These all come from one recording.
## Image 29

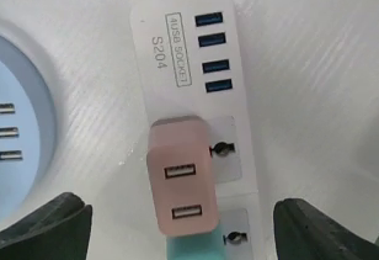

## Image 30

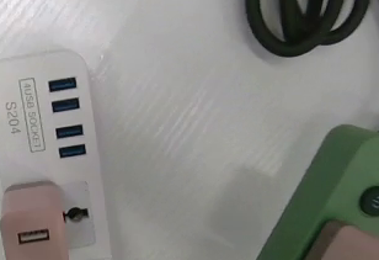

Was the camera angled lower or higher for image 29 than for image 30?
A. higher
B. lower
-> B
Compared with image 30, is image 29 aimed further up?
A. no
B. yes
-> A
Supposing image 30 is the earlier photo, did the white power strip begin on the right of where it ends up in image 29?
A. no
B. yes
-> A
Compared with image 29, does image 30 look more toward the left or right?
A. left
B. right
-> B
